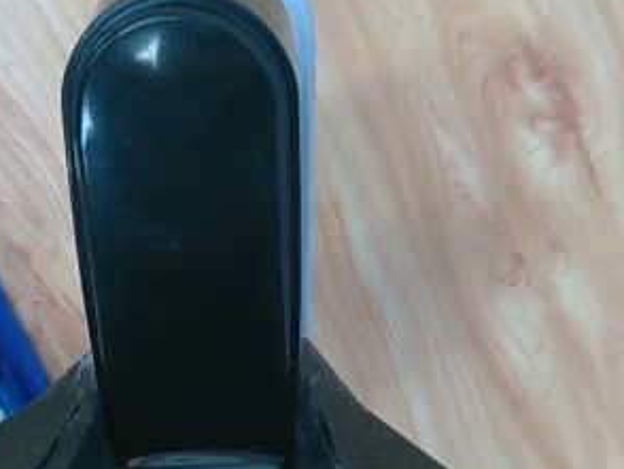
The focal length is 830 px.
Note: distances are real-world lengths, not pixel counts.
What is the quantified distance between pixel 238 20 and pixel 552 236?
223mm

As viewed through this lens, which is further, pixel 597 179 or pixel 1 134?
pixel 597 179

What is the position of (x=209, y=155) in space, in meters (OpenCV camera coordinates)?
(-0.012, -0.009, 0.098)

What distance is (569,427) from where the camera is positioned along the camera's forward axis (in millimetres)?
304

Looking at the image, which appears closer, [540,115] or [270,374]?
[270,374]

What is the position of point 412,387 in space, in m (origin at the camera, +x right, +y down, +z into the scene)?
(0.034, 0.053, 0.289)

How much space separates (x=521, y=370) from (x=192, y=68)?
0.232 metres

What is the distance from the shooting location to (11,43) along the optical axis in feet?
0.817

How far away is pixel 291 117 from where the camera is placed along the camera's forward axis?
98 mm

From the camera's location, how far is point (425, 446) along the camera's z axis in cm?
29.2

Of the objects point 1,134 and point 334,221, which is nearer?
point 1,134

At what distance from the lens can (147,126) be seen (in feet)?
0.312

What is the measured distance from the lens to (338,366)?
282 mm

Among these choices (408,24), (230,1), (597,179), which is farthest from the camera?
(597,179)

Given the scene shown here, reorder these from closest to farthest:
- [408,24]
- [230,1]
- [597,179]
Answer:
[230,1], [408,24], [597,179]

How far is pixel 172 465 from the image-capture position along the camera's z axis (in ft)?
0.387

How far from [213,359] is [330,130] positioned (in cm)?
17.2

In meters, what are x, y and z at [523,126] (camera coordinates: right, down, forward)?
(0.071, -0.037, 0.288)

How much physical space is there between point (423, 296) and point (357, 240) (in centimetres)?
3.0

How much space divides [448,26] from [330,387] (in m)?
0.190

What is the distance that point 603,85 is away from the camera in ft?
0.961

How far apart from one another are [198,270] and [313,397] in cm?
2.4

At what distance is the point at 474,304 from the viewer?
0.291m
